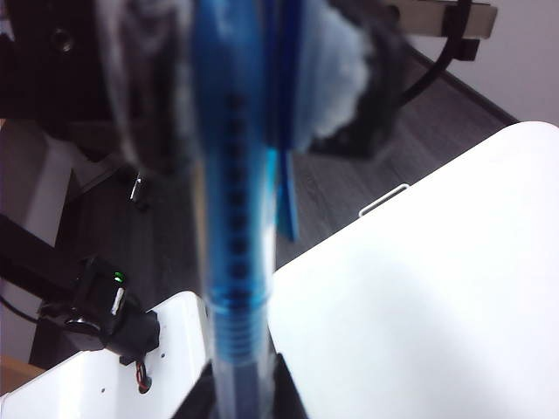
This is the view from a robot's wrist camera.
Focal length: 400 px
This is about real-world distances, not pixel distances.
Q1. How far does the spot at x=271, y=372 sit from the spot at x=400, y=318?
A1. 429 mm

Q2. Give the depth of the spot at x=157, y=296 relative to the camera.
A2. 1797 mm

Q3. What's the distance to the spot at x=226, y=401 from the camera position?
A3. 78 mm

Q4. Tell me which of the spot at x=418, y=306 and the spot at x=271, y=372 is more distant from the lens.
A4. the spot at x=418, y=306

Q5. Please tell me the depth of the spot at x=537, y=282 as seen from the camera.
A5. 434 mm

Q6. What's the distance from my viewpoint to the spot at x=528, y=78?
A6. 1187 mm

